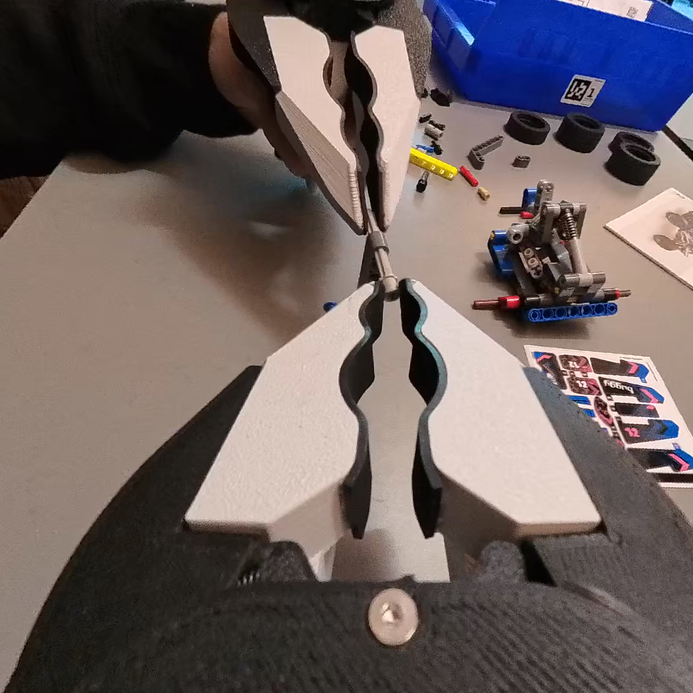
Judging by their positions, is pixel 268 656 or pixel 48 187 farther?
pixel 48 187

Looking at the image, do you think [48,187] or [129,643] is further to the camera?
[48,187]

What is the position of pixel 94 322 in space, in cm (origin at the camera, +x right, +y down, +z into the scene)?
(-11.3, -1.3, 20.6)

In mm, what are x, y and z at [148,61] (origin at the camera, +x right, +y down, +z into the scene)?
(-111, -164, 246)

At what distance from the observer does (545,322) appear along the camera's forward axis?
0.808 ft

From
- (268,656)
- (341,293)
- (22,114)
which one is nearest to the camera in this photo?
(268,656)

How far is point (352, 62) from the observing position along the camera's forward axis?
181 mm

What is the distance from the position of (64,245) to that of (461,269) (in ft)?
0.723

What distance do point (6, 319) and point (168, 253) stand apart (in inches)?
2.91

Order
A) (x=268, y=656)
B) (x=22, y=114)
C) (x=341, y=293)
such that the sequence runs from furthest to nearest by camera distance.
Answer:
(x=22, y=114)
(x=341, y=293)
(x=268, y=656)

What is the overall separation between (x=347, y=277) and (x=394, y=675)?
0.213 m

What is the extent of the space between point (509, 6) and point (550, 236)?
27.5 cm

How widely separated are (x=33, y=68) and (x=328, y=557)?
302 mm

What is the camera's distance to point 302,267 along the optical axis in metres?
0.245

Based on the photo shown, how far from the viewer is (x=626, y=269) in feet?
0.955

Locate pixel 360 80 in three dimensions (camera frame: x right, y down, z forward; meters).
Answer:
(0.007, -0.120, 0.183)

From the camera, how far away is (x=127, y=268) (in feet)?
0.745

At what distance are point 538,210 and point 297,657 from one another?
26.2 centimetres

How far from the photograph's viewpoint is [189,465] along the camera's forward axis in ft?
0.251

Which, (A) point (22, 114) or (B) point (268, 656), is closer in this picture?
(B) point (268, 656)

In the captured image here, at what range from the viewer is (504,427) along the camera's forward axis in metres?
0.077

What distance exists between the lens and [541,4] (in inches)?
13.83

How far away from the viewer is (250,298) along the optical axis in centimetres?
22.7
